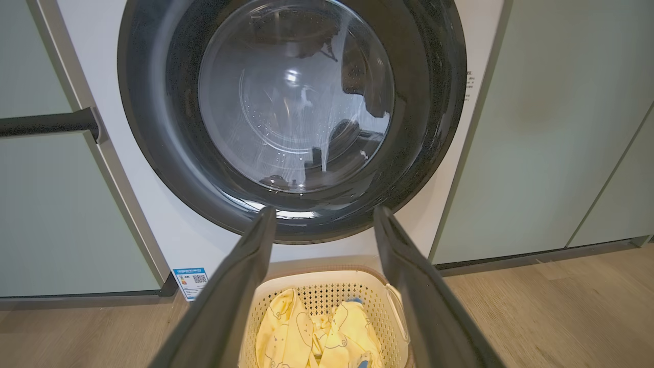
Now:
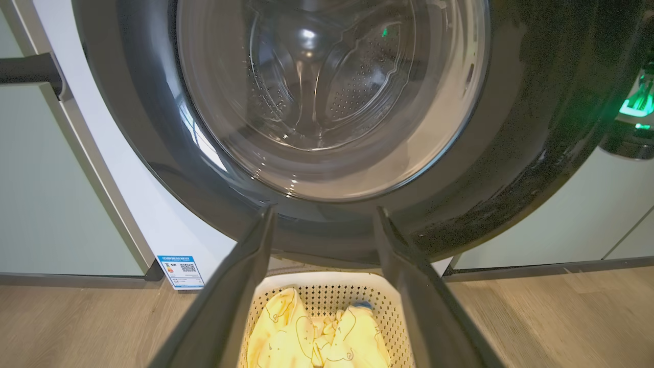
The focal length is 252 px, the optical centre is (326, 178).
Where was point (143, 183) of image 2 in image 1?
[163, 205]
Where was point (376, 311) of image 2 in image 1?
[366, 305]
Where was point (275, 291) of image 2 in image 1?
[276, 293]
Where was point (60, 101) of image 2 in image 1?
[97, 143]
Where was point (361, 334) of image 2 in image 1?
[353, 323]
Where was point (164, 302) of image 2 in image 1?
[178, 314]
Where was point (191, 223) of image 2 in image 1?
[203, 237]
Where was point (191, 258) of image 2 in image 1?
[202, 270]
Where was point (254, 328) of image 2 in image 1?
[260, 327]
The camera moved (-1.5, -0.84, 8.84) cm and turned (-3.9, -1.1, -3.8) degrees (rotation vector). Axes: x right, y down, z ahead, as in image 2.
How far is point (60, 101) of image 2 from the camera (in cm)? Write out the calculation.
In image 1: (97, 143)
Lens distortion: too large to triangulate
Depth ~ 29.5 cm
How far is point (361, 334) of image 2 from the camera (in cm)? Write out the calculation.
In image 1: (353, 323)
Lens distortion: small
Corrected for the turn = (353, 323) rotated by (3.9, 1.1, 3.8) degrees = (348, 303)
Disparity in y = 303 - 334 = -31 px
Pixels from centre = 303 - 178 = 125 px
Depth = (focal length * move down - pixels from centre * move ahead) / disparity = (252 * (-0.84) - 125 * 8.84) / (-31) = (-211.68 - 1105) / (-31) = -1316.68 / (-31) = 42.5 cm
